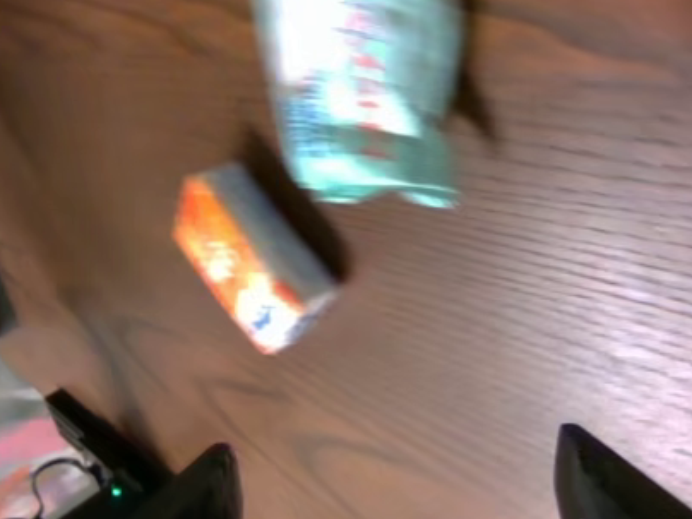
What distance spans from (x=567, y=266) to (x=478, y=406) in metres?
0.076

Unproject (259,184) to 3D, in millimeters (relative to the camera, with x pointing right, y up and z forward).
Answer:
(-38, 33, 252)

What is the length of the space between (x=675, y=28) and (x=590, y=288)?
7.3 cm

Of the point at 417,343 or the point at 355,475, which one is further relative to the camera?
the point at 355,475

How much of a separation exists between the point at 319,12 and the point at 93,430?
578 mm

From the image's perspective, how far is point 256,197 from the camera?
0.791ft

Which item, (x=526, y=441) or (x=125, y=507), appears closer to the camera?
(x=526, y=441)

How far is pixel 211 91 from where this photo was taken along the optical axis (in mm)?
250

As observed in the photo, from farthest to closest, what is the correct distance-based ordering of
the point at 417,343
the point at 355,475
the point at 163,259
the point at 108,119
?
the point at 163,259, the point at 108,119, the point at 355,475, the point at 417,343

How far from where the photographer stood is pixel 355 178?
0.535ft

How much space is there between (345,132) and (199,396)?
29.2 centimetres

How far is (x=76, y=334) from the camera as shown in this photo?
21.07 inches

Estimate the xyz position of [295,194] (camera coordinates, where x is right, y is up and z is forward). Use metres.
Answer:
(-0.021, 0.027, 0.238)

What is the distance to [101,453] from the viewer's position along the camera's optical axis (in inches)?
22.31

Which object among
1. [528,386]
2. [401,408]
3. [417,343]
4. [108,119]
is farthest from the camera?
[108,119]

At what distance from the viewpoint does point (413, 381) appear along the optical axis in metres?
0.234

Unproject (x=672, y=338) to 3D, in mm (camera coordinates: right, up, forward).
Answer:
(93, -22, 151)

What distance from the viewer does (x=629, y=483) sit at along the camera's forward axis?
2.71 inches

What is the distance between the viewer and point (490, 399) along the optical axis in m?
0.208

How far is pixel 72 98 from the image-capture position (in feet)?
1.122

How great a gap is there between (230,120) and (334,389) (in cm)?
13.6

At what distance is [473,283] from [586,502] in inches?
4.73

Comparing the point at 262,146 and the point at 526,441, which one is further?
the point at 262,146
